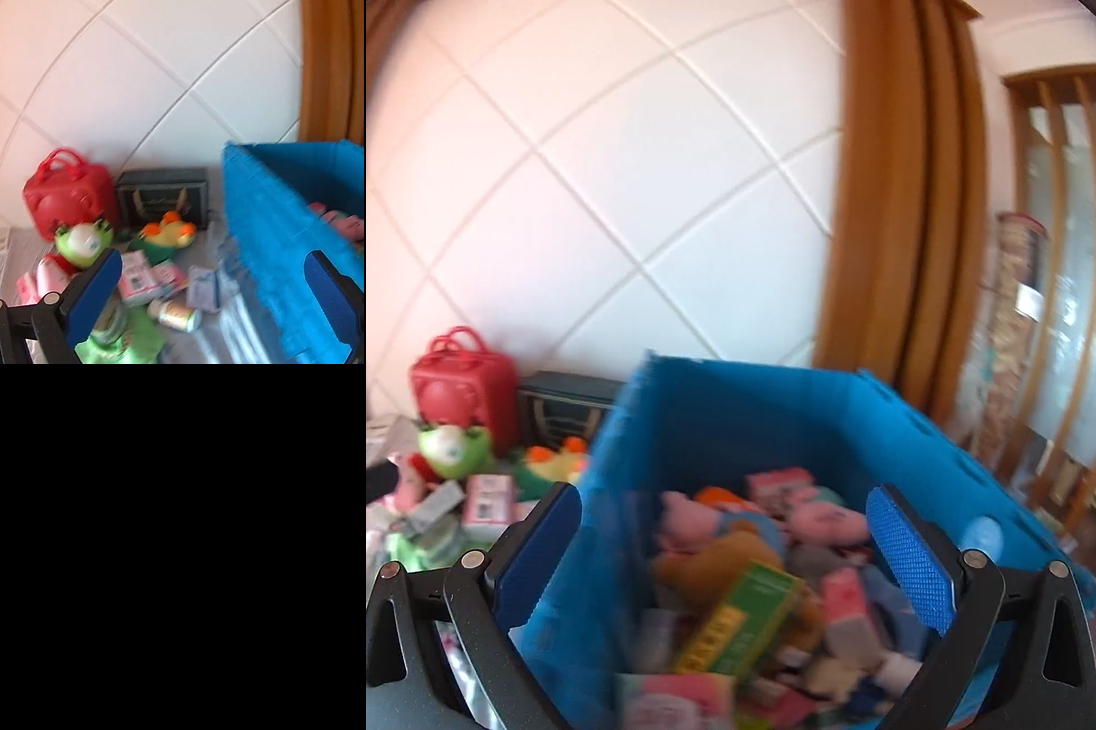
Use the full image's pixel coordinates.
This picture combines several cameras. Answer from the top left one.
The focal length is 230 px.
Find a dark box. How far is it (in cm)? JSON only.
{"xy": [164, 195], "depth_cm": 62.1}
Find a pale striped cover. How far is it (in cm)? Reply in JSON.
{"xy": [234, 342], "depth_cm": 35.6}
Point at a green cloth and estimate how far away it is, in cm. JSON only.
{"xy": [124, 350], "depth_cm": 30.3}
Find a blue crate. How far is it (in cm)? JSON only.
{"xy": [271, 232], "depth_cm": 32.5}
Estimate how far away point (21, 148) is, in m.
0.546
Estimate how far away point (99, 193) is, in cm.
53.9
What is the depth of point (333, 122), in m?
0.761
